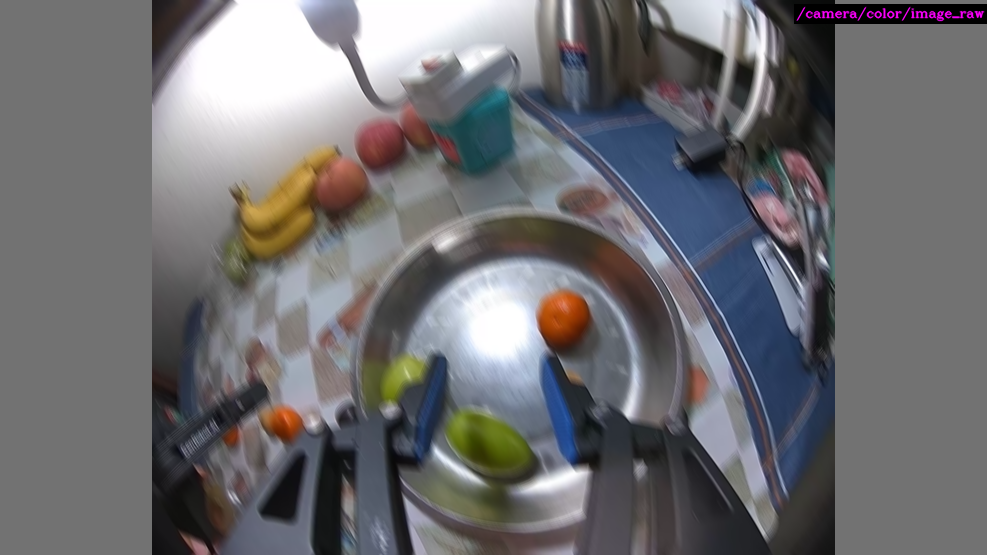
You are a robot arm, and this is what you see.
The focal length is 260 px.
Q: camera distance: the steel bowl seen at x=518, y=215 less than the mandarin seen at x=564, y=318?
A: No
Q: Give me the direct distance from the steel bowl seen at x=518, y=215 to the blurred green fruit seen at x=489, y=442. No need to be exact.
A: Close to 0.16 meters.
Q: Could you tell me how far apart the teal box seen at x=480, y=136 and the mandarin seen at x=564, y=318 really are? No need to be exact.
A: About 0.20 meters, straight-line.
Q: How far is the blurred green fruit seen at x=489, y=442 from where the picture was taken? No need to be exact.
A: 0.13 meters or so.
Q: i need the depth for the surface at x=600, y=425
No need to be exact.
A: The depth is 0.07 meters.
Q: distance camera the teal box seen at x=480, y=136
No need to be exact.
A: 0.23 meters from the camera.
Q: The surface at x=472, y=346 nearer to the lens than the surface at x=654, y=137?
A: Yes
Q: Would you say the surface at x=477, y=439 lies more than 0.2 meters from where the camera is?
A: No
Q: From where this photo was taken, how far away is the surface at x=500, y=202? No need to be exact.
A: Estimated at 0.25 meters.
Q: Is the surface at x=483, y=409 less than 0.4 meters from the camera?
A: Yes
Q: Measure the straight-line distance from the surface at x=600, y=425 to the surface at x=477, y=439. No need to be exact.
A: Best guess: 0.08 meters.
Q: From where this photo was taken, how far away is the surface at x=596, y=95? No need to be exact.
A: About 0.28 meters from the camera.
